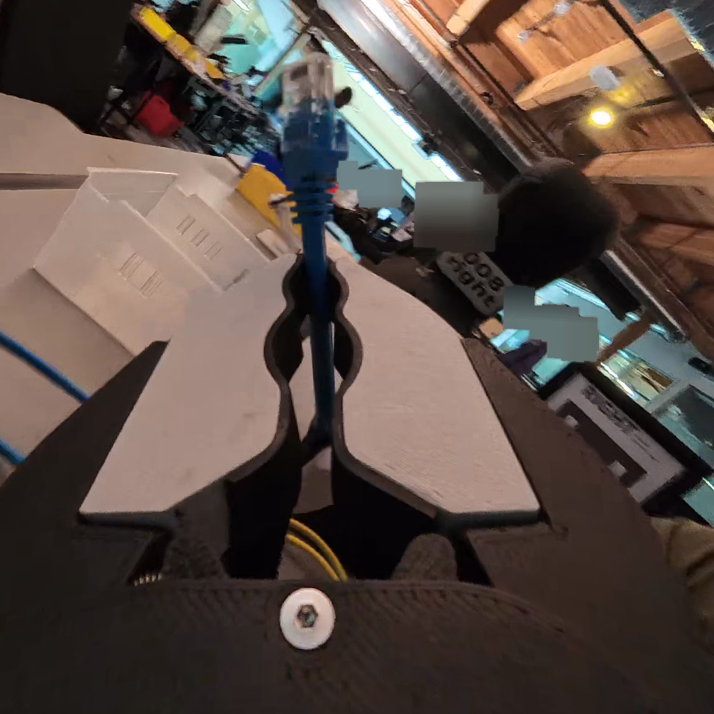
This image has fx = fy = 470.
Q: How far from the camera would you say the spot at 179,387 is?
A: 83 millimeters
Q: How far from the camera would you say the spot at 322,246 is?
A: 116 millimeters
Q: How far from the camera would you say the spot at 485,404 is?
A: 84 millimeters
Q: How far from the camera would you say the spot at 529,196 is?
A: 185 millimeters
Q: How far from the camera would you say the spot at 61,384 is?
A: 311 millimeters
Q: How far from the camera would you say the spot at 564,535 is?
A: 68 millimeters
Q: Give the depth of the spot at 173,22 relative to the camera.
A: 3554 millimeters
